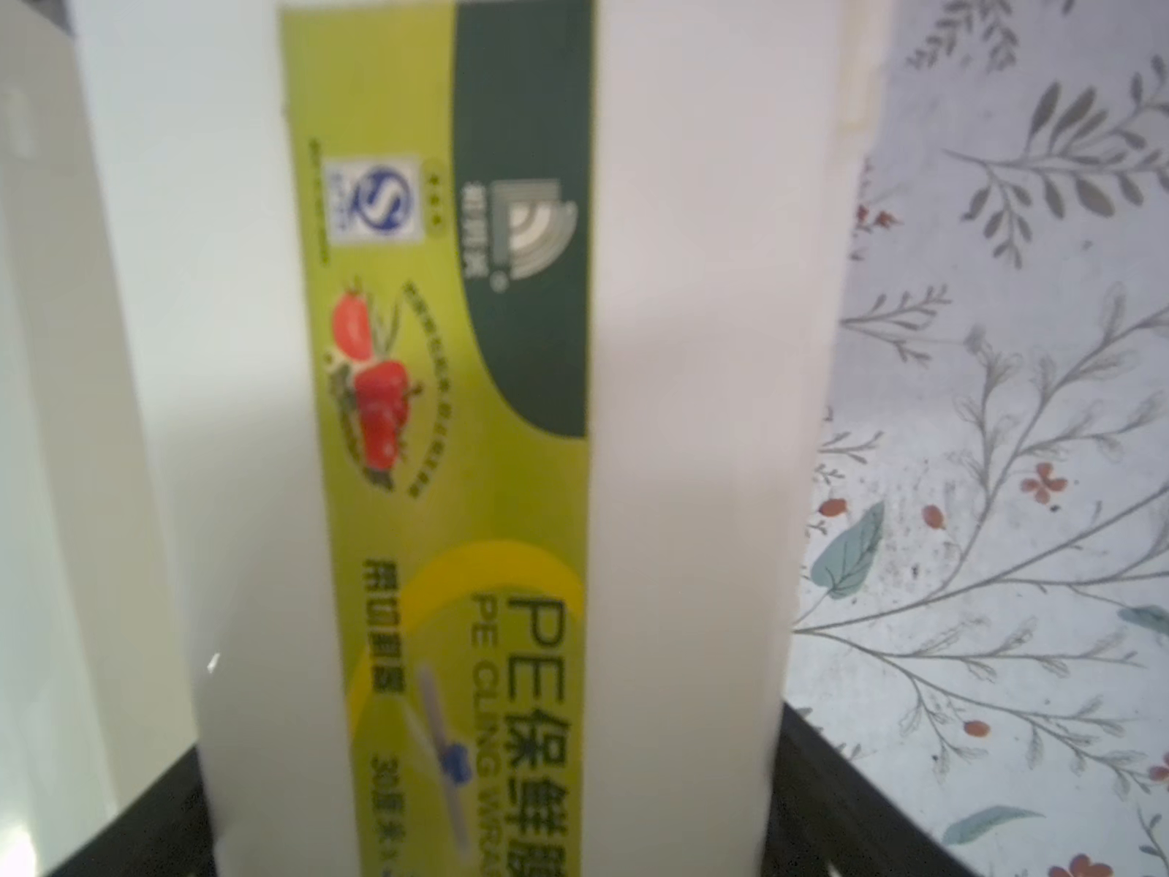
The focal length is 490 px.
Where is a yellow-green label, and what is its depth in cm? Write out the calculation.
Position in the image: (438, 111)
Edge pixels: (321, 438), (586, 438)
Size in pixels = 586 - 321 = 265 px
Physical size ≈ 3.2 cm
Depth = focal length · physical size / size in pixels = 490 · 3.2 / 265 = 5.9 cm
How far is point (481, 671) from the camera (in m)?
0.07
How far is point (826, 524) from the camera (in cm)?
16.1
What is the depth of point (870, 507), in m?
0.16
